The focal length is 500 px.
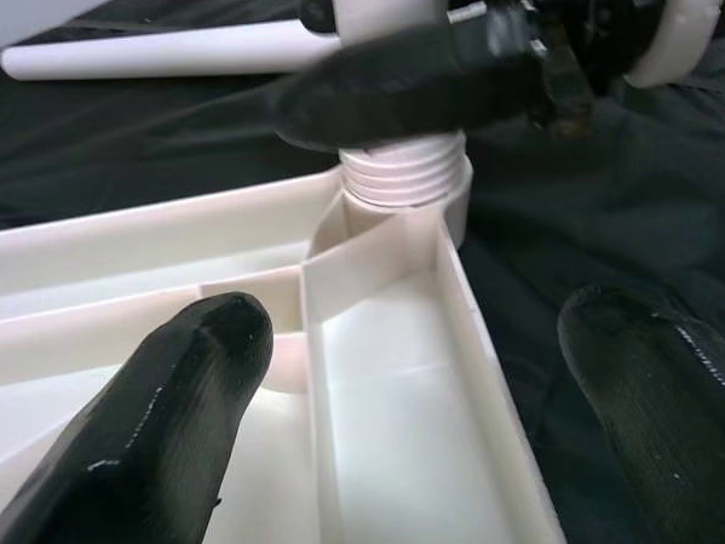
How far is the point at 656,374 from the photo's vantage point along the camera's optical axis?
7.1 centimetres

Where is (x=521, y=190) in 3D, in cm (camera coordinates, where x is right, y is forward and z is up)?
(8.7, 27.0, 4.5)

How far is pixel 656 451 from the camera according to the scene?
7.1 centimetres

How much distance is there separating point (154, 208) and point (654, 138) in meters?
0.284

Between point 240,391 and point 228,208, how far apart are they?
16.6cm

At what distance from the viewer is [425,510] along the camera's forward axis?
148mm

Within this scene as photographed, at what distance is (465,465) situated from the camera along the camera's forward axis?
0.155m

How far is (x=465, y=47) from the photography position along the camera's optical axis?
124 mm

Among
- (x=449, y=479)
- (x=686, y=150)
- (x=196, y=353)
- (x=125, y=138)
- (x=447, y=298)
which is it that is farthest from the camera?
(x=125, y=138)

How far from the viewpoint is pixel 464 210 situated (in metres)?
0.220

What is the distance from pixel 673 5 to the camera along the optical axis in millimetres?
114

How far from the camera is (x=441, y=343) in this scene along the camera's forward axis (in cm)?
19.1

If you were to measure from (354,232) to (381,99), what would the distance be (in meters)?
0.097

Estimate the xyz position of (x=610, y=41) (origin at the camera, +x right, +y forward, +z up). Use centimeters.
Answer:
(6.3, 12.3, 5.8)

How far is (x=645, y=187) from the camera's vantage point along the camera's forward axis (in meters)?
0.261

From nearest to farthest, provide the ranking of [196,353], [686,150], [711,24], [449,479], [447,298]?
[196,353]
[711,24]
[449,479]
[447,298]
[686,150]

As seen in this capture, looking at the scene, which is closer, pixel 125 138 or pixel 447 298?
pixel 447 298

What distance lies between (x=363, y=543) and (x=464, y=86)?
0.431ft

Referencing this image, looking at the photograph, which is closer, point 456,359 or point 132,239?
point 456,359

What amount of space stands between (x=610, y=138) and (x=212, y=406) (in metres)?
0.302

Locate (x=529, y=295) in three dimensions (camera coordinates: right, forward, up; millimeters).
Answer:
(74, 216, -10)

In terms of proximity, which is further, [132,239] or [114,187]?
[114,187]

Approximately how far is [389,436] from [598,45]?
0.431 feet
